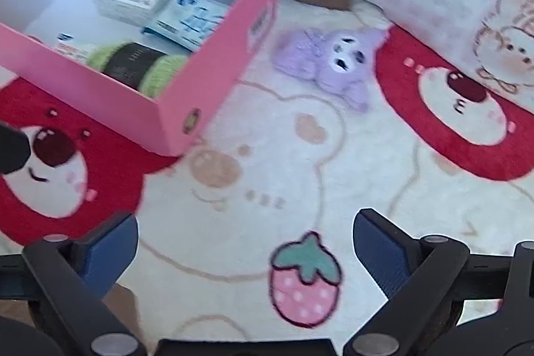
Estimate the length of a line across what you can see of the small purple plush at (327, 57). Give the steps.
Actual size ≈ 10.3 cm
Opposite edges: (277, 44), (373, 70)
Apparent size = √((373 - 277)² + (70 - 44)²) = 99 px
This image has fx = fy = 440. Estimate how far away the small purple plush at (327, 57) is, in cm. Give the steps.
Depth = focal length · actual size / apparent size = 440 · 10.3 / 99 = 45.8 cm
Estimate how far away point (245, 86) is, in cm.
45.8
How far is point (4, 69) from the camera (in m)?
0.48
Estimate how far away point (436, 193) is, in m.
0.39
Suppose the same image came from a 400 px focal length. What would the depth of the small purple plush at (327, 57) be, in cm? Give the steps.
Depth = focal length · actual size / apparent size = 400 · 10.3 / 99 = 41.6 cm
